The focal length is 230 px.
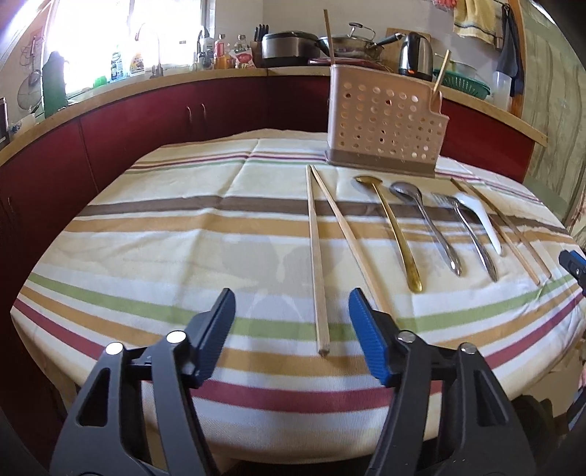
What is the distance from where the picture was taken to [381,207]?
22.3 cm

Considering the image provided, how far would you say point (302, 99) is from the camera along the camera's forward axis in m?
0.80

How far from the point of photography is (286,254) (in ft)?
0.55

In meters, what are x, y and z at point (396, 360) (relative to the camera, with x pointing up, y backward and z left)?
(-0.044, -0.065, -0.036)

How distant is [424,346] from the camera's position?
0.07 metres

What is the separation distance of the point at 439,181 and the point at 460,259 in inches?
7.49

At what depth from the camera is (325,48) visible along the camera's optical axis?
764 millimetres

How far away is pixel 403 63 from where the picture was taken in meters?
0.60

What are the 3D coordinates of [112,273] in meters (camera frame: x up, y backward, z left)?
(-0.031, -0.141, 0.150)

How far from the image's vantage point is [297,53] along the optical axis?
2.686ft

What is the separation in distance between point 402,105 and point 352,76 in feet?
0.25

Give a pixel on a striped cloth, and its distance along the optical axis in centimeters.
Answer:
[165,227], 18.9 centimeters

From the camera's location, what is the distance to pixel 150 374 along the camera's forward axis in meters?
0.06

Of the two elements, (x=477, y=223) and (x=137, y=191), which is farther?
(x=137, y=191)

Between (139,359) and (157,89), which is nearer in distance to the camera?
(139,359)

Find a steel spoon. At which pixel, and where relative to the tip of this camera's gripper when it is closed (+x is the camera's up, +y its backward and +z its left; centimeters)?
(427, 223), offset (4.8, -7.2, -13.8)

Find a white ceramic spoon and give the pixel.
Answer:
(488,226)

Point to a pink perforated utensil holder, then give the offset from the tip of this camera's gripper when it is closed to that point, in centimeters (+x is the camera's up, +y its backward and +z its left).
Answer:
[385,121], offset (19.0, -12.8, -12.5)

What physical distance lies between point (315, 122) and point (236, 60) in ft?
2.04

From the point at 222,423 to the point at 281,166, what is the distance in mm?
289

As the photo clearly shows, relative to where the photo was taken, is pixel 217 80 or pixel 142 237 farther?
pixel 217 80

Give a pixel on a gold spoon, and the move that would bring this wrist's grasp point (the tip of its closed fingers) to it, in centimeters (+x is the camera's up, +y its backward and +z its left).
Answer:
(394, 231), offset (3.9, -5.0, -8.7)
